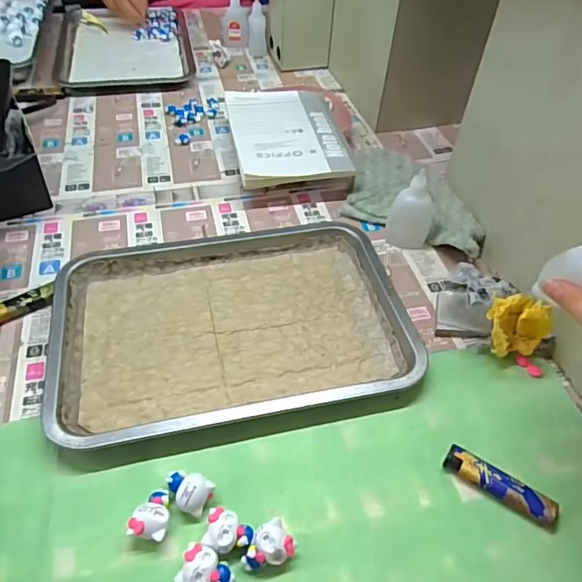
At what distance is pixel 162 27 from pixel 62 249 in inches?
23.22

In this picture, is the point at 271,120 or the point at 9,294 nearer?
the point at 9,294

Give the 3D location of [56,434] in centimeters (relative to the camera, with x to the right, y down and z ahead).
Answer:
(-17.2, 10.5, 36.8)

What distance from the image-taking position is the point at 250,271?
519 mm

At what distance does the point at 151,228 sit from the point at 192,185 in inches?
3.67

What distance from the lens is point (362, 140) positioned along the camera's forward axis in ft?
2.340

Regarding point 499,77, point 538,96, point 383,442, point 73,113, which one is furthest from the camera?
point 73,113

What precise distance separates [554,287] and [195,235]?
36.7 cm

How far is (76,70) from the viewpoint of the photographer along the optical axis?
81.3 centimetres

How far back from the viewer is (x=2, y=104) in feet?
1.950

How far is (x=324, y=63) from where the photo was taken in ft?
2.815

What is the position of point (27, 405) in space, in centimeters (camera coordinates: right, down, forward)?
(-21.4, 9.3, 40.7)

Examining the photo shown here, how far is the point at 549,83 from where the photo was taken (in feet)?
1.382

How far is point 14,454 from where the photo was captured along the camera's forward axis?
0.377m

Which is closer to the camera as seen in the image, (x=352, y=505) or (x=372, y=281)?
(x=352, y=505)

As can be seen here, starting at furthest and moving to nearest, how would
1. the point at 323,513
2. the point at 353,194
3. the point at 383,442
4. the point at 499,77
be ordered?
the point at 353,194
the point at 499,77
the point at 383,442
the point at 323,513

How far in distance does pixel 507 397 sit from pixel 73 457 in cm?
35.2

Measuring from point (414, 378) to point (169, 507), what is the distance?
21.5 cm

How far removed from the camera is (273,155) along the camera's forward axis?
603 millimetres

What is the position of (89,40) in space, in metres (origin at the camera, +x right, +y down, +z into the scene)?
(-0.362, -0.451, 0.900)

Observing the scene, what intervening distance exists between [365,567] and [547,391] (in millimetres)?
222

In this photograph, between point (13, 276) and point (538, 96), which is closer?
point (538, 96)

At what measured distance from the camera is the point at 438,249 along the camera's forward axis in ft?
1.818
